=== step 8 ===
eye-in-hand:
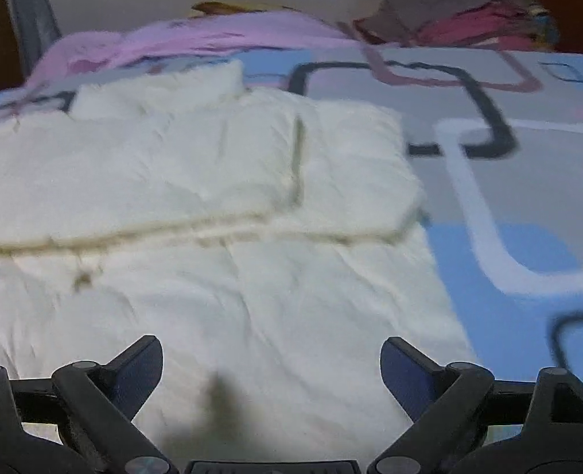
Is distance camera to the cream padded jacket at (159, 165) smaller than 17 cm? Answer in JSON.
{"estimate": false}
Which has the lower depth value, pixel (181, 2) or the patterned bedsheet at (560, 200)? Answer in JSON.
{"estimate": "patterned bedsheet at (560, 200)"}
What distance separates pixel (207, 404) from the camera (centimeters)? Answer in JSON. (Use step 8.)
{"estimate_cm": 18.2}
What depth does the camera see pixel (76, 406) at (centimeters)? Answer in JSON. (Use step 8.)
{"estimate_cm": 7.2}
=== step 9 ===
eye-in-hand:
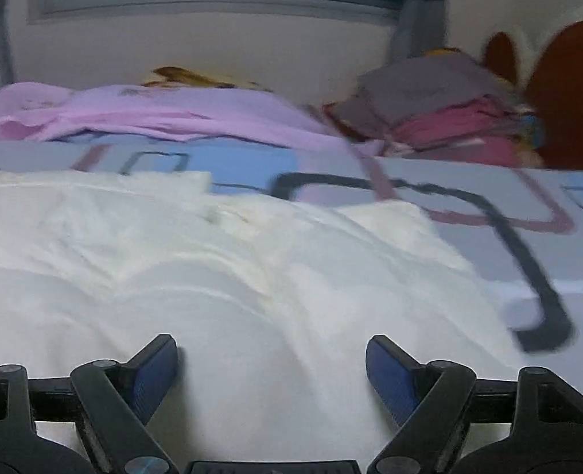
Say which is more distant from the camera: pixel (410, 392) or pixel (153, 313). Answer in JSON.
{"estimate": "pixel (153, 313)"}
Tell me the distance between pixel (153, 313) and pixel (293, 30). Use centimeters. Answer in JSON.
{"estimate_cm": 173.6}
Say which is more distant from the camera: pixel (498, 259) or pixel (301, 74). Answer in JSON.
{"estimate": "pixel (301, 74)"}
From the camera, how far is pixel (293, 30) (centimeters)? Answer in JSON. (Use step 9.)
{"estimate_cm": 163.6}
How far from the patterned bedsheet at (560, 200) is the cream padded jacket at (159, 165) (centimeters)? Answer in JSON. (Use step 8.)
{"estimate_cm": 34.3}
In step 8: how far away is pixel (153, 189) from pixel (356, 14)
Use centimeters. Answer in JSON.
{"estimate_cm": 180.6}
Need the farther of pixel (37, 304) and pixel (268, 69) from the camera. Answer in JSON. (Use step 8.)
{"estimate": "pixel (268, 69)"}
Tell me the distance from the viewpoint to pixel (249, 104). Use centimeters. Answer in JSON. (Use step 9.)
{"estimate_cm": 75.4}
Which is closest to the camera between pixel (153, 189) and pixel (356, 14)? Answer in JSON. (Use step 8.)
{"estimate": "pixel (153, 189)"}
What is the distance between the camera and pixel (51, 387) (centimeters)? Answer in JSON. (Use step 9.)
{"estimate_cm": 8.1}
